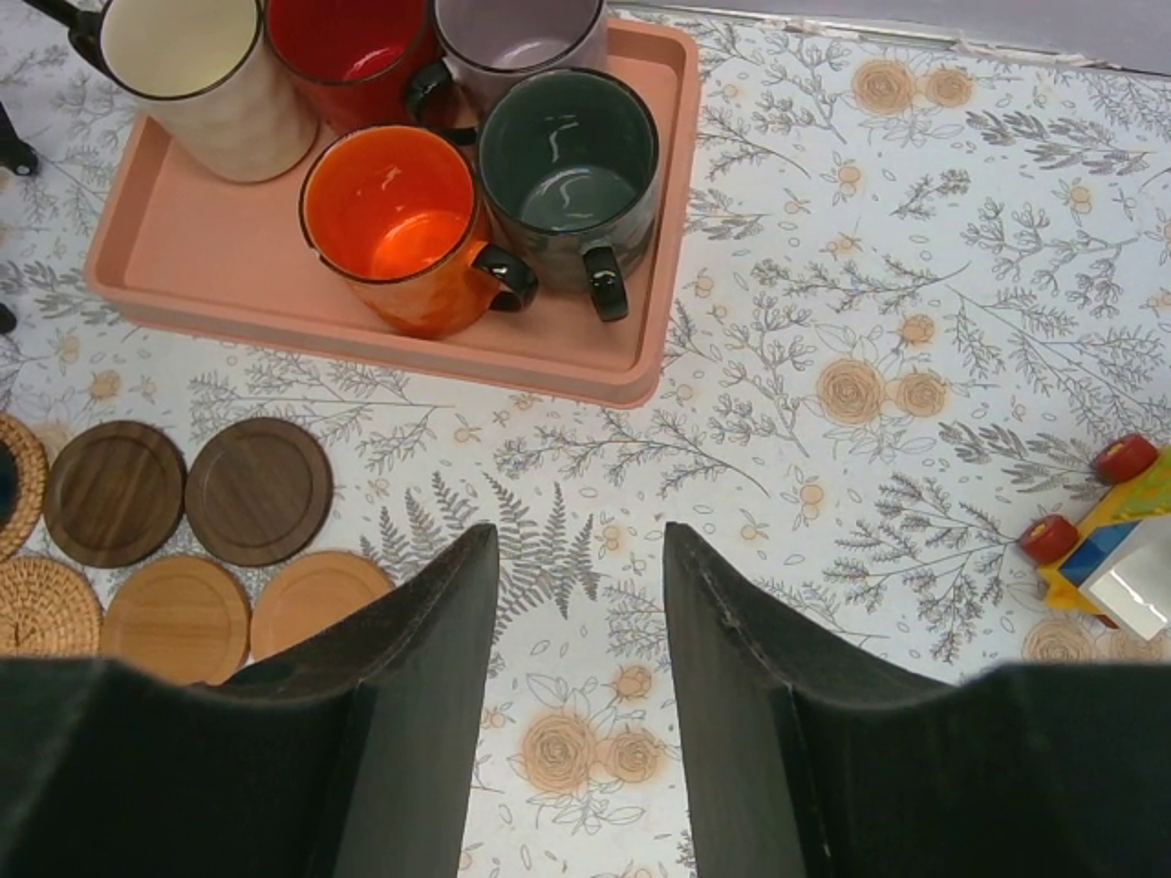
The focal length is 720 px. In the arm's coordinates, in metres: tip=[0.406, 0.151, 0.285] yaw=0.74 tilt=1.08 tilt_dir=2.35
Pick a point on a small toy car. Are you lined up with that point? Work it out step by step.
Small toy car: at (1104, 566)
Spot straight below the gripper: (619, 578)
Offset right in the picture: about 0.225 m
Offset up in the picture: about 0.005 m
Picture right, in the arm's axes = (cos(yaw), sin(yaw)) = (cos(0.74), sin(0.74)) = (0.738, 0.674)
Picture up, in the arm's axes = (-sin(yaw), cos(yaw)) = (-0.674, 0.738)
Move = offset right * picture right + offset up * picture up = 0.225 * (0.738, 0.674) + 0.005 * (-0.674, 0.738) = (0.163, 0.155) m
Target = tip + move = (0.406, 0.151) + (0.163, 0.155) = (0.569, 0.306) m
Length of the move = sqrt(0.163^2 + 0.155^2) = 0.225 m
Lined up (within 0.02 m)? 0.225 >= 0.02, so no
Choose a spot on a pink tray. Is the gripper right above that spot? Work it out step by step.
Pink tray: at (202, 255)
Spot straight below the gripper: (619, 578)
Offset right in the picture: about -0.259 m
Offset up in the picture: about 0.196 m
Picture right, in the arm's axes = (cos(yaw), sin(yaw)) = (cos(0.74), sin(0.74)) = (0.738, 0.674)
Picture up, in the arm's axes = (-sin(yaw), cos(yaw)) = (-0.674, 0.738)
Move = offset right * picture right + offset up * picture up = -0.259 * (0.738, 0.674) + 0.196 * (-0.674, 0.738) = (-0.323, -0.030) m
Target = tip + move = (0.406, 0.151) + (-0.323, -0.030) = (0.083, 0.121) m
Length of the move = sqrt((-0.323)^2 + (-0.030)^2) = 0.324 m
Lined up (within 0.02 m)? 0.324 >= 0.02, so no
